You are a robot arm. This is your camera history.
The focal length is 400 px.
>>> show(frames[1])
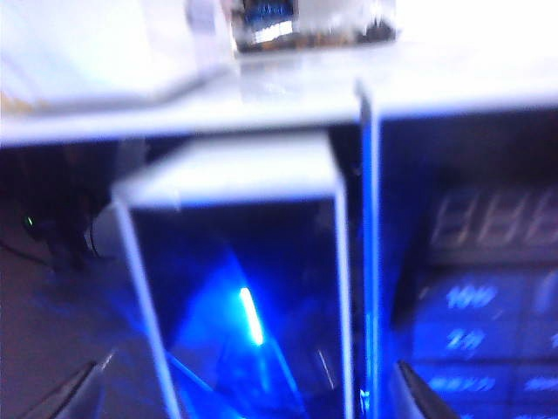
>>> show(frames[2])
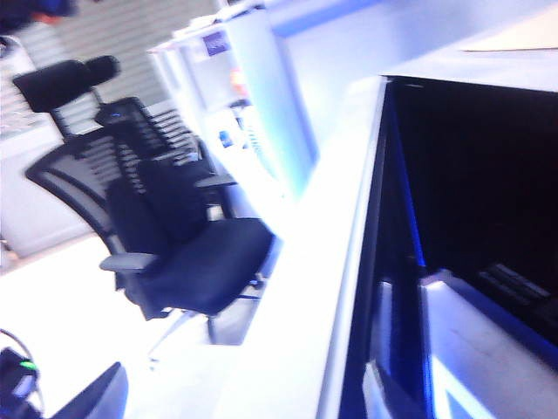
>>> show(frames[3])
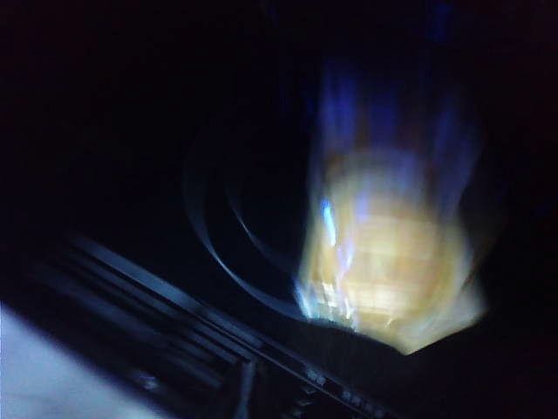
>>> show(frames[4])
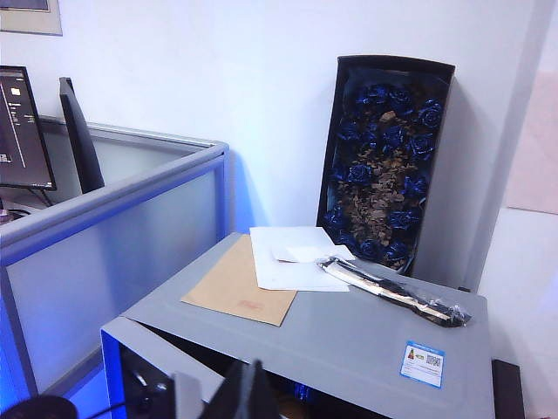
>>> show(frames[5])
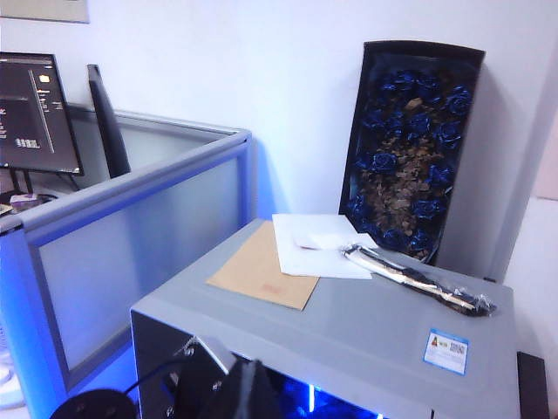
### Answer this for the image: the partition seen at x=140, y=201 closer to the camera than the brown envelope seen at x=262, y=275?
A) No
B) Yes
A) No

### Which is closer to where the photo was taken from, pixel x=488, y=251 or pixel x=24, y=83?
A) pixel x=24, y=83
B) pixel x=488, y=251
B) pixel x=488, y=251

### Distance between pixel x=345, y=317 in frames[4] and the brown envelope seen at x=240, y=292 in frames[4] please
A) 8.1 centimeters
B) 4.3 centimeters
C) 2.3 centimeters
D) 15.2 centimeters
D) 15.2 centimeters

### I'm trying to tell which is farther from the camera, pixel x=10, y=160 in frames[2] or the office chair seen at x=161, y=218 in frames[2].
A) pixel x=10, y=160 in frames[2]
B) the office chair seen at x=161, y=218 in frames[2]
A) pixel x=10, y=160 in frames[2]

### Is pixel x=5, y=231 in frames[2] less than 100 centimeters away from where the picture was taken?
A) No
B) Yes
A) No

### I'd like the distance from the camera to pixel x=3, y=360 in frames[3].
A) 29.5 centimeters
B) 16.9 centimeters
B) 16.9 centimeters

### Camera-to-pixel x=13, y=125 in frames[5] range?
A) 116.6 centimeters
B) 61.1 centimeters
A) 116.6 centimeters

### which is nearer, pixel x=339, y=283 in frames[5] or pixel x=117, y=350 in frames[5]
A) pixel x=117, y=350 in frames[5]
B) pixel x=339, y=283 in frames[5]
B) pixel x=339, y=283 in frames[5]

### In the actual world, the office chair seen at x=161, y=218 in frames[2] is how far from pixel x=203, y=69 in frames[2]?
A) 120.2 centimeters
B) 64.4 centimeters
B) 64.4 centimeters

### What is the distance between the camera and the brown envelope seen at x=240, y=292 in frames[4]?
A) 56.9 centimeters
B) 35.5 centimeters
A) 56.9 centimeters

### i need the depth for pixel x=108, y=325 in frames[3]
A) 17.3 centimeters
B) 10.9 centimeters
A) 17.3 centimeters

